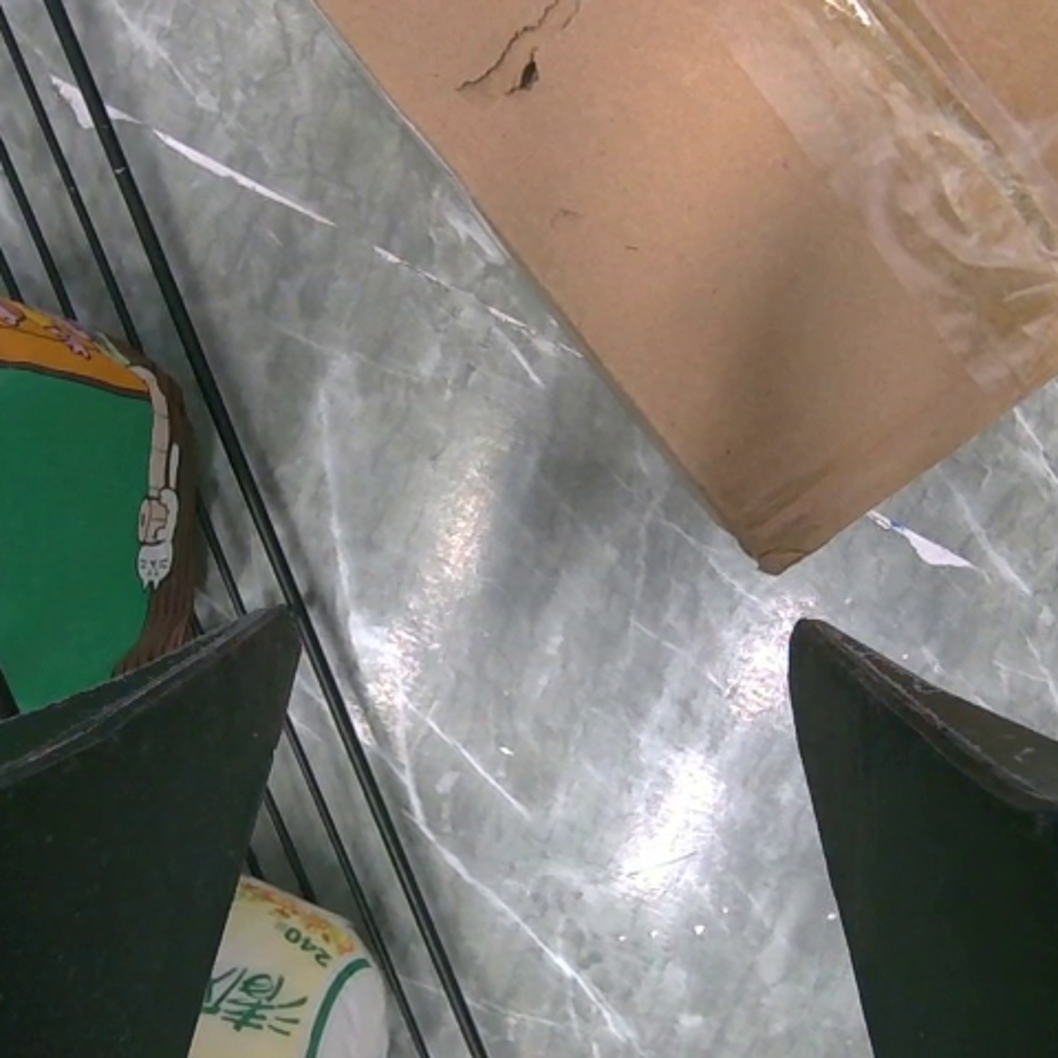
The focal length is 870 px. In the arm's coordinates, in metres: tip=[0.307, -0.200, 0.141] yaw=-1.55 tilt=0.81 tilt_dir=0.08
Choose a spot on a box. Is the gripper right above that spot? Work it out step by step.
Box: pixel (827, 225)
Where the gripper would land: (581, 559)
Error right in the picture ~ 0.053 m
Error up in the picture ~ 0.076 m
Picture right, in the arm's axes = (cos(yaw), sin(yaw)) = (cos(-1.55), sin(-1.55)) = (0.021, -1.000)
Picture up, in the arm's axes = (-sin(yaw), cos(yaw)) = (1.000, 0.021)
Move = error right * picture right + error up * picture up = 0.053 * (0.021, -1.000) + 0.076 * (1.000, 0.021) = (0.077, -0.051) m
New position = tip + move = (0.307, -0.200) + (0.077, -0.051) = (0.384, -0.251) m
Length of the move = sqrt(0.077**2 + (-0.051)**2) = 0.092 m
Lined up (within 0.02 m)? 0.092 >= 0.02, so no
